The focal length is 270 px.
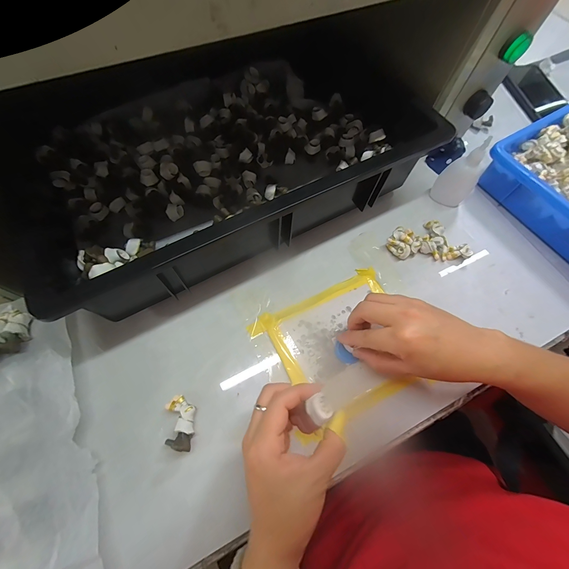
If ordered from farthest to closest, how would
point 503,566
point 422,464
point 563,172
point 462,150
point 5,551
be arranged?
point 462,150 > point 563,172 > point 422,464 > point 5,551 > point 503,566

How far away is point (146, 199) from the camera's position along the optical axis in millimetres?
351

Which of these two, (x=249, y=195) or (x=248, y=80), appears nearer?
(x=249, y=195)

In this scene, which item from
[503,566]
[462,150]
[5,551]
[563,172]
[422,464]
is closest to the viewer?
[503,566]

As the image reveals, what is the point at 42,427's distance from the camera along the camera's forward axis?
0.244 metres

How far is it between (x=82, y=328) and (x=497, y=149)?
0.552 m

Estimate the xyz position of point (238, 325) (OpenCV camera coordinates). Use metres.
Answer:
(-0.053, 0.047, 0.318)

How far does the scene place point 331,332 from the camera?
12.42 inches

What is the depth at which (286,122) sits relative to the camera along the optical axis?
1.323 feet

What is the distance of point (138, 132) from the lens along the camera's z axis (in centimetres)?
37.0

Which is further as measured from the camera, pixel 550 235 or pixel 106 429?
pixel 550 235

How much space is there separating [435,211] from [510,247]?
0.107 metres

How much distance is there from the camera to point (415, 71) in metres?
0.350

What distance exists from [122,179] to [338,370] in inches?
14.06

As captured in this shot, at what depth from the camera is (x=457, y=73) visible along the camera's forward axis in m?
0.322

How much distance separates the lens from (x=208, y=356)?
0.306 meters

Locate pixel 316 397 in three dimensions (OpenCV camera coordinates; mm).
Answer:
(25, 90, 218)

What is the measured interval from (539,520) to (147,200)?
0.482 metres

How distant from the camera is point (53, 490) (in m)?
0.230

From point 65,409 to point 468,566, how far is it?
346 mm

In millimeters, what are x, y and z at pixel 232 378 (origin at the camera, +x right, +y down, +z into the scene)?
(-56, 101, 297)

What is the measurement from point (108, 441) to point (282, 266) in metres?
0.251
